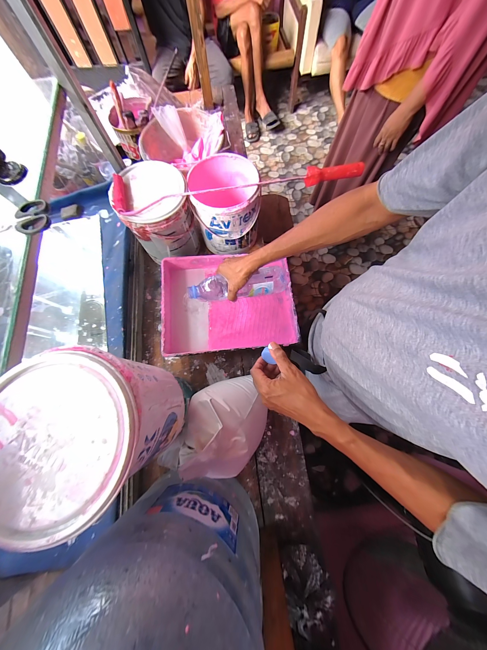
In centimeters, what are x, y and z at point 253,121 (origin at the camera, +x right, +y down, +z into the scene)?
(8.6, -176.6, 184.3)

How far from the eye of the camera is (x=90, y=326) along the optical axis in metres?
0.59

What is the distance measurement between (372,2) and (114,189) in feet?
8.38

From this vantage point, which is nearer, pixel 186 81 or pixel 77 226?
pixel 77 226

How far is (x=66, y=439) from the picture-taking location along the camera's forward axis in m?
0.22

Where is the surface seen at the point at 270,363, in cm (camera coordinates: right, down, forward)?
(4.7, 6.8, 37.4)

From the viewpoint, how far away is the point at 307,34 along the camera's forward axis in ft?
4.81

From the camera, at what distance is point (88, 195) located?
27.69 inches

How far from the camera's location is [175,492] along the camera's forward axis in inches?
14.23

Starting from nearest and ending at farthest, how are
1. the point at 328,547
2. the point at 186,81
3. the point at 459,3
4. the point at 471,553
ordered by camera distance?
1. the point at 471,553
2. the point at 459,3
3. the point at 328,547
4. the point at 186,81

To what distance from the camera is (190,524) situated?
281 mm

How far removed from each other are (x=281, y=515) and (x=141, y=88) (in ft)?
4.03

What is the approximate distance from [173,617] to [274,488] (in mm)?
382

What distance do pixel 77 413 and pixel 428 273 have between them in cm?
40.5

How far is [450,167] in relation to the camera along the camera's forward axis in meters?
0.22

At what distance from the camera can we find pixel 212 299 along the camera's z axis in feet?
1.66

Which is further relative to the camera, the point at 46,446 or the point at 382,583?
the point at 382,583

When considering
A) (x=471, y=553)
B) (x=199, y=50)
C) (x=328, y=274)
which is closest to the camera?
(x=471, y=553)

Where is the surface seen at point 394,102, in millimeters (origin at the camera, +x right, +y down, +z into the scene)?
(541, -794, 756)

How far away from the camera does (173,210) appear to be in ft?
1.63

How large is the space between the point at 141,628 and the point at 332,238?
1.665 feet

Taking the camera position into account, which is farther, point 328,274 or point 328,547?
point 328,274

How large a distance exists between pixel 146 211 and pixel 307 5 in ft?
7.43
